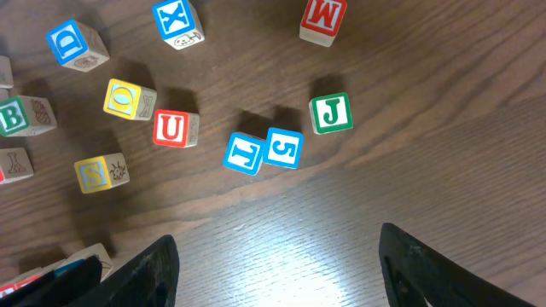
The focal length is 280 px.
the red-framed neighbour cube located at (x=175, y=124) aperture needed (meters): 0.037
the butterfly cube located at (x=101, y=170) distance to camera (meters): 0.247
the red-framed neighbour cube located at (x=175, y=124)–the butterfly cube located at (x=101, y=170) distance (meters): 0.082
